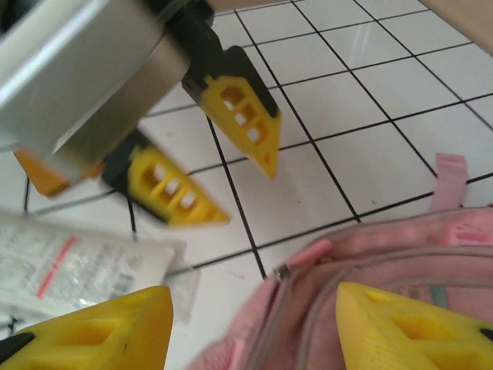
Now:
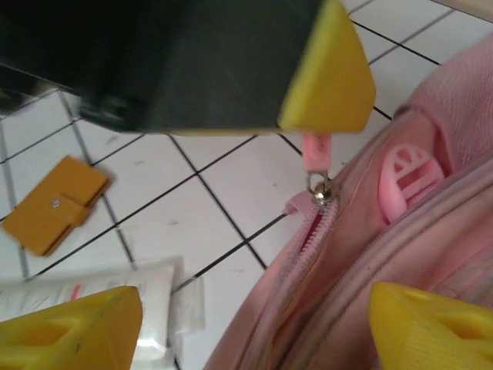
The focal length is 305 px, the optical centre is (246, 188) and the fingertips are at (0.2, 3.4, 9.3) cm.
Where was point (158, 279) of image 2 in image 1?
[155, 258]
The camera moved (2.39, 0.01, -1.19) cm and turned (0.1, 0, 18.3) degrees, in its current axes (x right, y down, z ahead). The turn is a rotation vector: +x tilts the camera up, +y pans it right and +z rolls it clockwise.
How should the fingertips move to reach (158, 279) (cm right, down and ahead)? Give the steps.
In image 1: (155, 258)
Lens distortion: small
Corrected for the turn = (155, 258) rotated by (-0.1, 0, -18.3) degrees = (182, 284)
Parallax in x = 182 − 158 = 24 px
Pixels from centre = 182 − 246 = -64 px
Depth = (focal length × move right − pixels from centre × move ahead) ÷ parallax = (305 × 2.39 − (-64) × (-1.19)) ÷ 24 = (728.95 − 76.16) ÷ 24 = 652.79 ÷ 24 = 27.2 cm
Right of the camera = (x − centre x) × depth ÷ focal length = (158 − 246) × 27.2 ÷ 305 = -7.8 cm
Down from the camera = (y − centre y) × depth ÷ focal length = (279 − 188) × 27.2 ÷ 305 = 8.1 cm
Offset = (right, down, depth) − fingertips = (-7.8, 8.1, 27.2) − (0.2, 3.4, 9.3) = (-8.0, 4.7, 17.9) cm
Between the fingers? no
